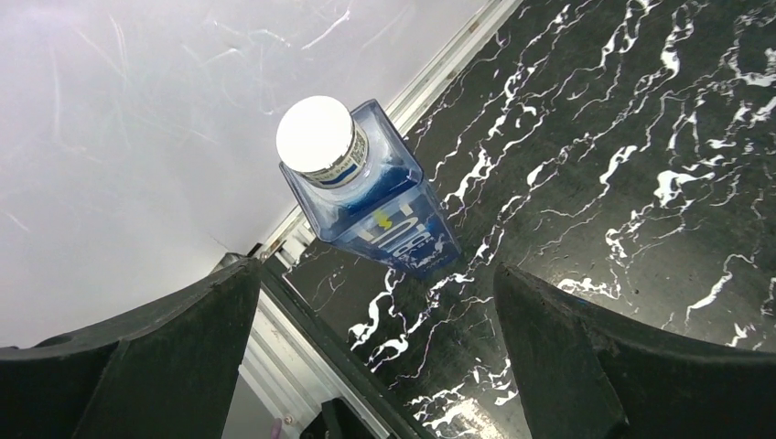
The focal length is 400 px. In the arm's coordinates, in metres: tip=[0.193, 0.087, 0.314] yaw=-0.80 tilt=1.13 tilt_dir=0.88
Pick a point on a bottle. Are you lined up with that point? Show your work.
Bottle: at (351, 171)
Going straight down, the gripper lands at: (442, 302)
Error right in the picture ≈ -0.010 m
Error up in the picture ≈ 0.040 m
Picture right, in the arm's axes = (cos(yaw), sin(yaw)) = (cos(-0.80), sin(-0.80)) = (0.697, -0.717)
Picture up, in the arm's axes = (-sin(yaw), cos(yaw)) = (0.717, 0.697)
Move = error right * picture right + error up * picture up = -0.010 * (0.697, -0.717) + 0.040 * (0.717, 0.697) = (0.022, 0.035) m
Goal = tip + move = (0.193, 0.087) + (0.022, 0.035) = (0.215, 0.122) m
Distance to move = sqrt(0.022^2 + 0.035^2) = 0.041 m
Lined up (within 0.02 m)? 0.041 >= 0.02, so no
